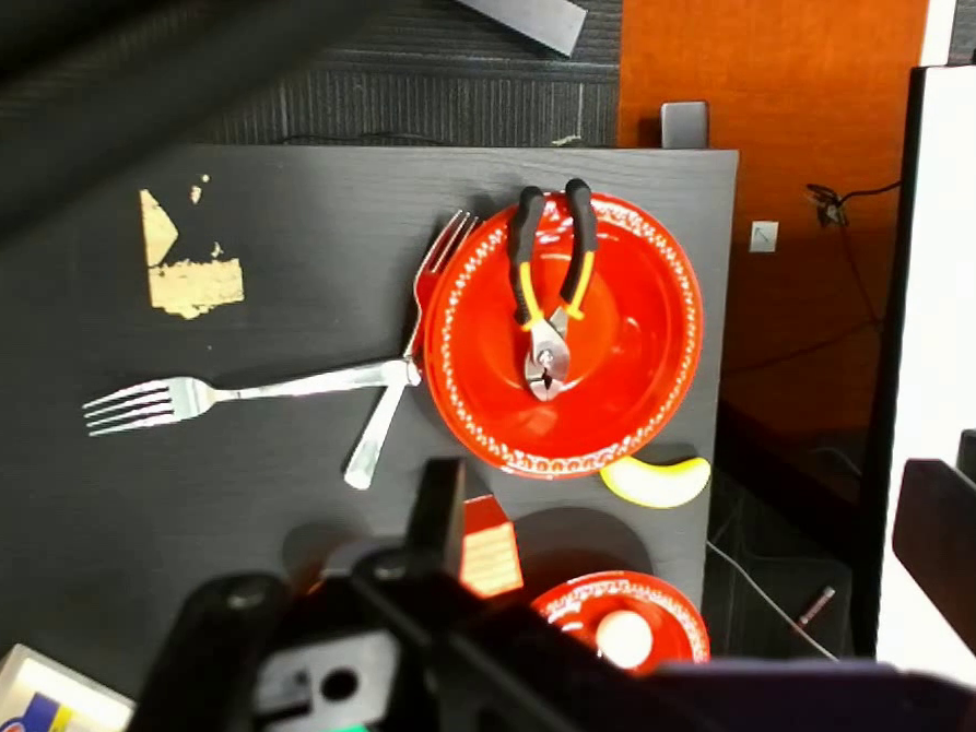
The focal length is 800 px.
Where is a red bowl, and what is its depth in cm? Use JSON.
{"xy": [555, 438], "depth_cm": 52.0}
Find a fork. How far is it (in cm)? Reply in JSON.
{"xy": [172, 400], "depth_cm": 47.5}
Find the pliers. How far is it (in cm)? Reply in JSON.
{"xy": [545, 362], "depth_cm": 51.2}
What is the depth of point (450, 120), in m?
1.235
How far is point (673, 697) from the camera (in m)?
0.082
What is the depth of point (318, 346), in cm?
49.4
